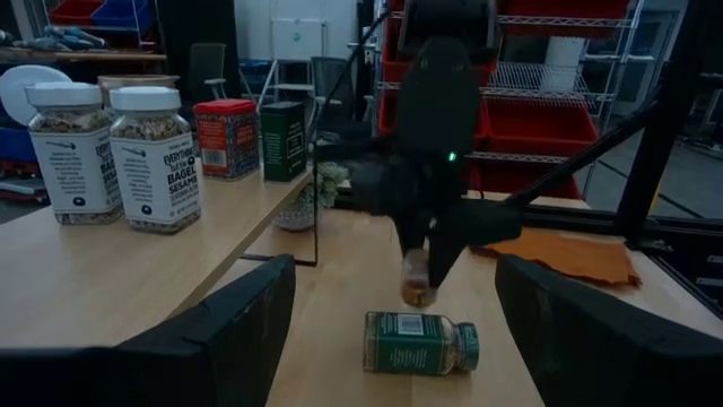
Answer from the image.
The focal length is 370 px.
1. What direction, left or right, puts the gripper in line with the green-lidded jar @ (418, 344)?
right
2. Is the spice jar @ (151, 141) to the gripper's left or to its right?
left
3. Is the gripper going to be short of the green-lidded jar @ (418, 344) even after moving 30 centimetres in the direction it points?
no
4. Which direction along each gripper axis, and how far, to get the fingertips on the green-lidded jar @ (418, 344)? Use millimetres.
39 millimetres to the right / 176 millimetres down / 174 millimetres forward
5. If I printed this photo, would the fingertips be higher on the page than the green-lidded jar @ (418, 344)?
yes
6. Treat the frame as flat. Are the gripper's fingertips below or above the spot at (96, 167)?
below
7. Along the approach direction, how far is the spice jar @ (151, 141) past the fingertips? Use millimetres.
160 millimetres
